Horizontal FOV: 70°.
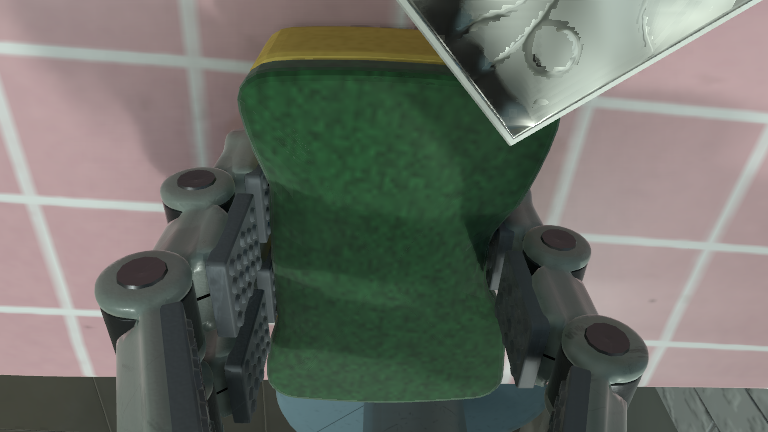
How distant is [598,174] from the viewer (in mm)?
153

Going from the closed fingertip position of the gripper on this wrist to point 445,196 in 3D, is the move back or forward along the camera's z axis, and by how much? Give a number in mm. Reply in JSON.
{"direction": "back", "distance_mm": 28}

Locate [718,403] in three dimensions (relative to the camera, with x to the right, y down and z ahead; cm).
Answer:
(41.8, 23.4, 68.6)

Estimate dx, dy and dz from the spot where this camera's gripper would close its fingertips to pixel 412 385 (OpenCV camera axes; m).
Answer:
(0.008, 0.046, 0.006)

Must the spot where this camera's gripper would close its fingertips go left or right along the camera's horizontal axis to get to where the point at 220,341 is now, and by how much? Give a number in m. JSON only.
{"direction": "left", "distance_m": 0.033}

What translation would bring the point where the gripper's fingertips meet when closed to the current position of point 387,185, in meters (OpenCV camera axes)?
(0.001, -0.007, -0.030)

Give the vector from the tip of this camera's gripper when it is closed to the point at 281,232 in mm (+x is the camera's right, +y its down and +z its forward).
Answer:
(-23, 3, -20)

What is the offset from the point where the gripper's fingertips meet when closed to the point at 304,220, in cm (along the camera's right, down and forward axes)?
(-1.7, 0.0, -2.4)

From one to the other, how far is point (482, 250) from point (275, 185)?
5.0 centimetres

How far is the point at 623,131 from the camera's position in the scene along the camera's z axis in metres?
0.145

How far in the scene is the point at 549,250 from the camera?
120 millimetres

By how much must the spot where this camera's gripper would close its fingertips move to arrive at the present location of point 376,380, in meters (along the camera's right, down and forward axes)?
(-0.001, 0.044, 0.004)

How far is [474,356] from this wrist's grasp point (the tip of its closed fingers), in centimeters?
4.4

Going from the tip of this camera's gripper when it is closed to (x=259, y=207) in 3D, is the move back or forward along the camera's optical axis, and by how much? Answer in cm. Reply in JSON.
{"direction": "back", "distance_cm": 2.3}

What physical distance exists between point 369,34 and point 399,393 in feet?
0.313

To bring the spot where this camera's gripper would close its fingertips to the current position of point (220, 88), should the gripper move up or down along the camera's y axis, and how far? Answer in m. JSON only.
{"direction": "up", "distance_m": 0.033}

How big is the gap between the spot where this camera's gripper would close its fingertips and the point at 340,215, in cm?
2.7

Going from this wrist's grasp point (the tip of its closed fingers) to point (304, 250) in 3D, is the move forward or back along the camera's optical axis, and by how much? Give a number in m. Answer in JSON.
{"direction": "back", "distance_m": 0.019}

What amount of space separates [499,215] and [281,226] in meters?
0.049

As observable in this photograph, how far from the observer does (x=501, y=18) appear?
6.2cm
